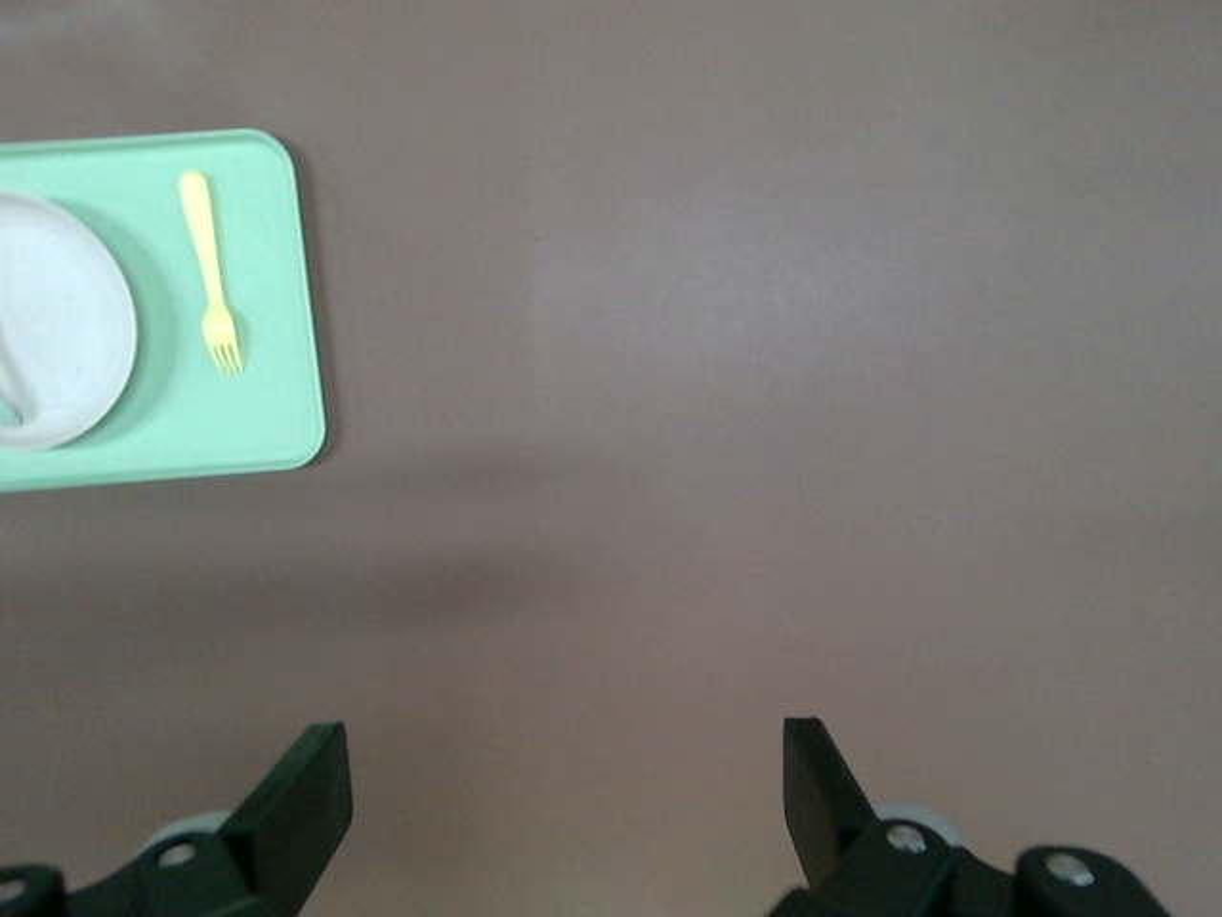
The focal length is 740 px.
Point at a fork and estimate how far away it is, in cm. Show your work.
Location: (218, 325)
Opposite edges: (188, 173), (227, 373)
Size in the image = √((227 - 188)² + (373 - 173)²) = 204 px
Real size ≈ 15.8 cm
Depth = focal length · real size / size in the image = 740 · 15.8 / 204 = 57.3 cm
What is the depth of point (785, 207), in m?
0.590
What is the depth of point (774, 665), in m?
0.643
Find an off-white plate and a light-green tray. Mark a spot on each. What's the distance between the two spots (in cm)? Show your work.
Off-white plate: pixel (65, 297), depth ≈ 58.4 cm
Light-green tray: pixel (184, 421), depth ≈ 60.2 cm
Offset in the image plane ≈ 13.0 cm
Depth offset = 60.2 - 58.4 = 1.8 cm
Total distance = √(offset in the image plane² + depth offset²) = √(13.0² + 1.8²) = 13.1 cm
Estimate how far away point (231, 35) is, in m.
0.566
